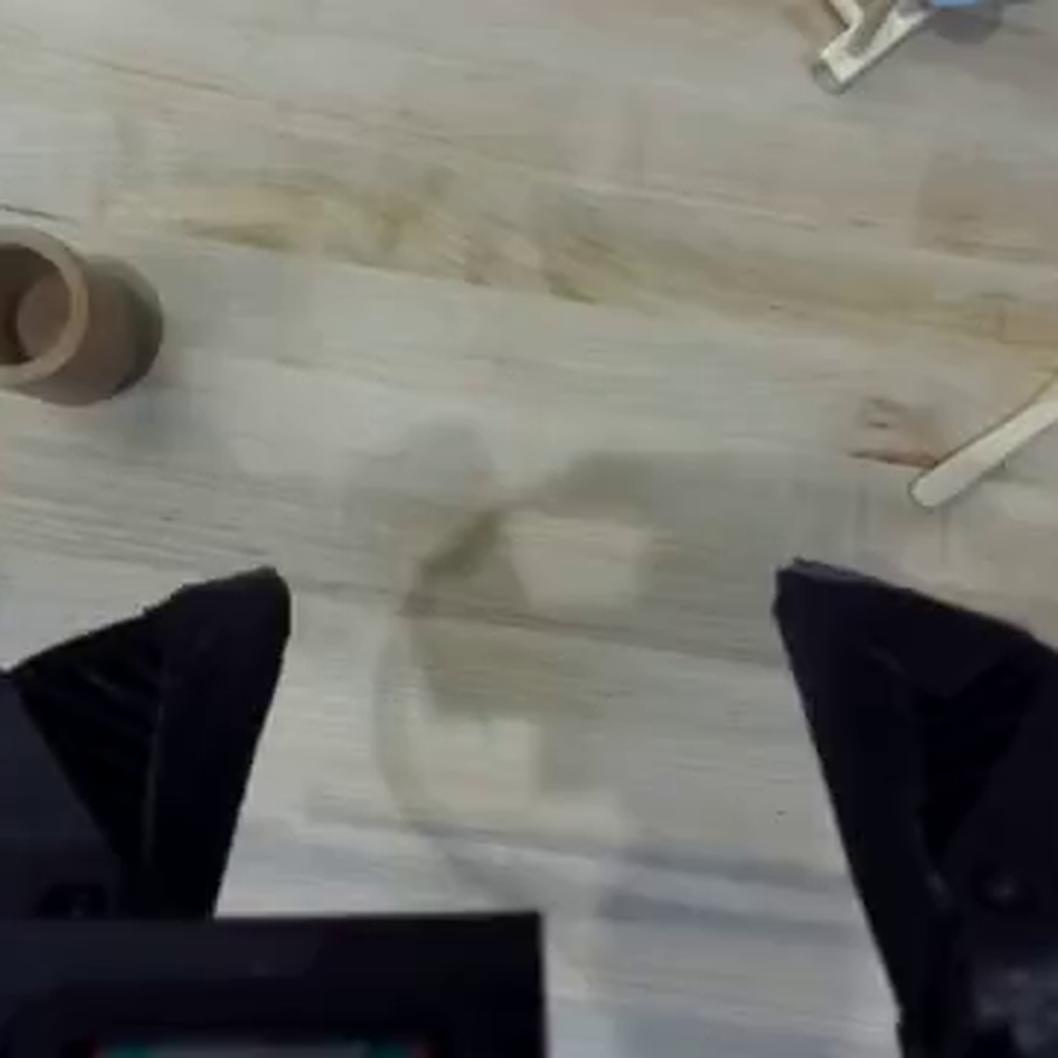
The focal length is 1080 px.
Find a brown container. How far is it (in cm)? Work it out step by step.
Location: (30, 310)
Opposite edges: (19, 389), (58, 242)
Span in the image = √((58 − 19)² + (389 − 242)²) = 152 px
True span ≈ 5.4 cm
Depth = focal length × true span ÷ span in the image = 1080 × 5.4 ÷ 152 = 38.4 cm
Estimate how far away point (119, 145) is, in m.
0.439
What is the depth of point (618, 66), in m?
0.444
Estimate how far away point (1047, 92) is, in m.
0.449
